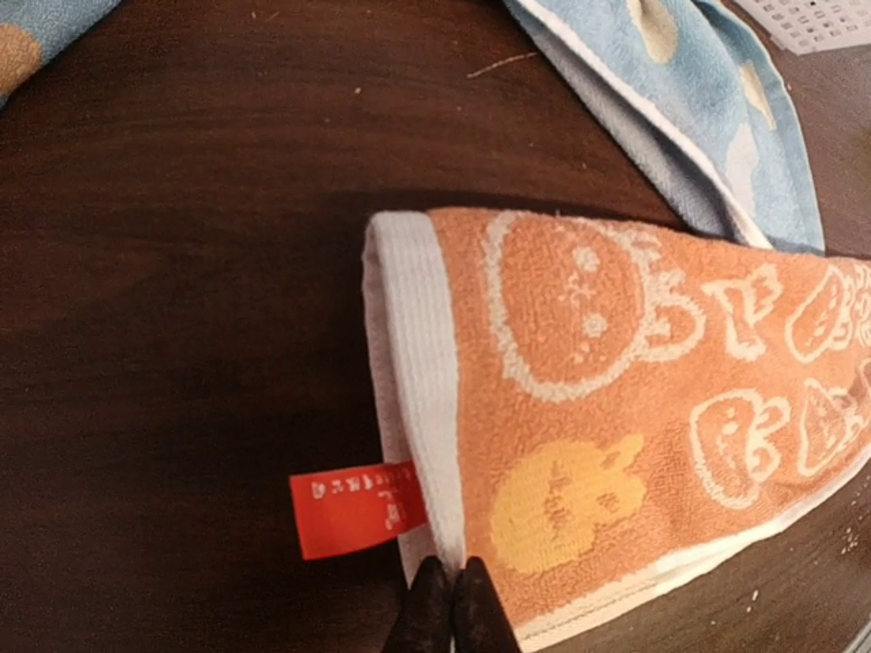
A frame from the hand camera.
**Question:** how far do the fingers have to go forward to get to the light blue towel at (672, 74)
Answer in centimeters.
**Answer:** Approx. 12.0 cm.

**Question:** Estimate how far the orange towel at (618, 400) sits to the left or right of the gripper tips. Answer in centimeters.
**Answer:** Right 4.3 cm.

**Question:** What's the approach distance from the fingertips to the orange towel at (618, 400) (centimeters)?
**Answer:** Approx. 3.4 cm.

**Question:** Is the light blue towel at (672, 74) on the gripper's right or left side?
**Answer:** Right.

